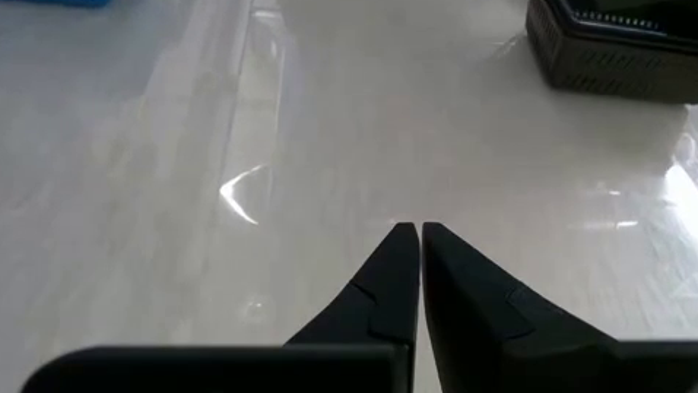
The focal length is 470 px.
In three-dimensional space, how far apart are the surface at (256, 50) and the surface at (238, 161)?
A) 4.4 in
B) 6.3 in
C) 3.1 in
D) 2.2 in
A)
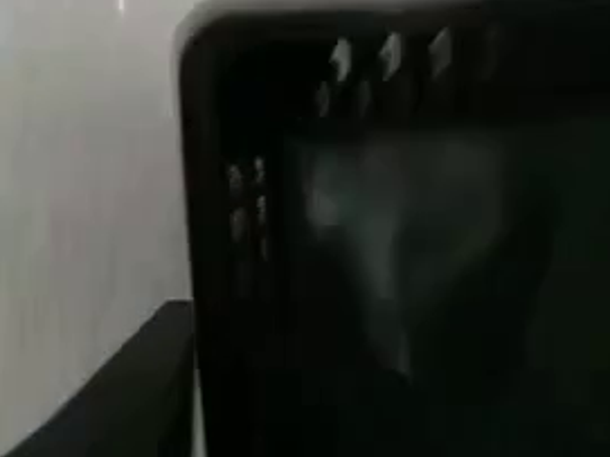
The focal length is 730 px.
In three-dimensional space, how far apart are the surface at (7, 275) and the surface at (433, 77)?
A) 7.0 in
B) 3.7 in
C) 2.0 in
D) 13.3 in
B)
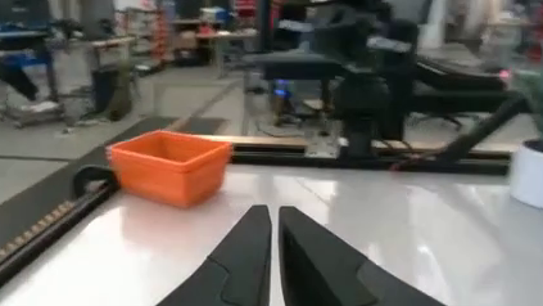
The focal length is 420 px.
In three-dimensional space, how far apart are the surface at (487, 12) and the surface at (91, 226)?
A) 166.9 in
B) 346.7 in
A)
